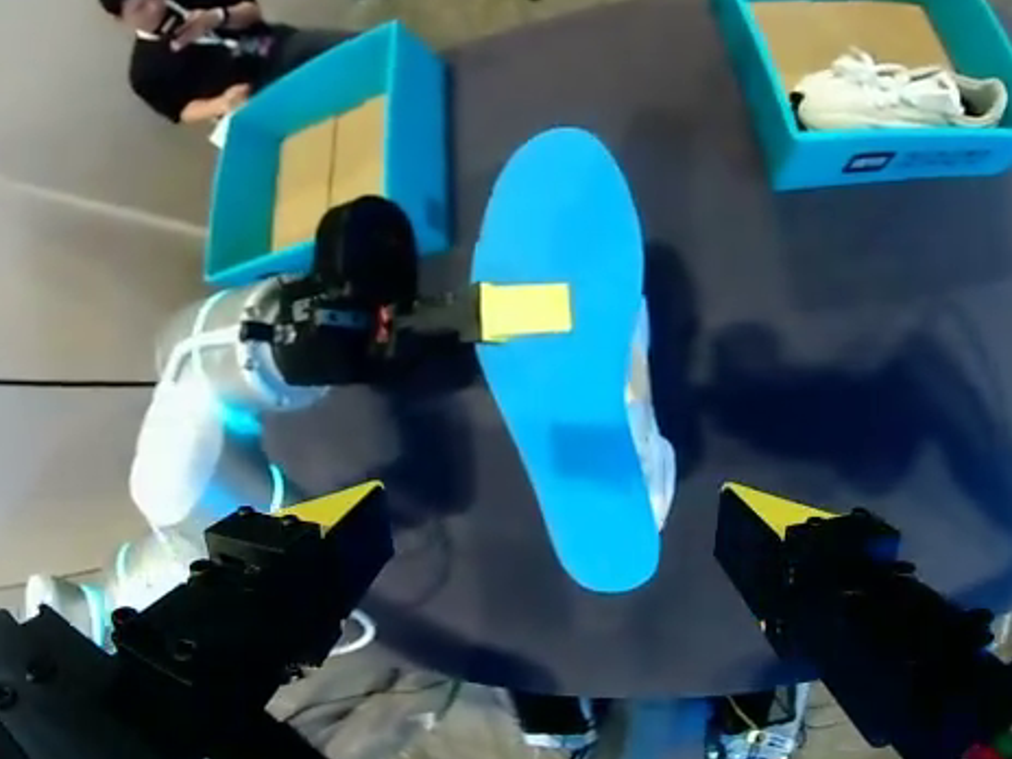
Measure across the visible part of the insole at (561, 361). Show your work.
Real size ≈ 7.3 cm
Endpoints: (483, 366), (629, 358)
Size in pixels = √((629 − 483)² + (366 − 358)²) = 146 px
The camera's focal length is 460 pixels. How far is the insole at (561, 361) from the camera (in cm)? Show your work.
Depth = focal length × real size ÷ size in pixels = 460 × 7.3 ÷ 146 = 23.0 cm
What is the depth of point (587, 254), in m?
0.216
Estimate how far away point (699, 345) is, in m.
0.491
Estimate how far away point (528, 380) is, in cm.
22.0
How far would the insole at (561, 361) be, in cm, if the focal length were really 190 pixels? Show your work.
Depth = focal length × real size ÷ size in pixels = 190 × 7.3 ÷ 146 = 9.5 cm
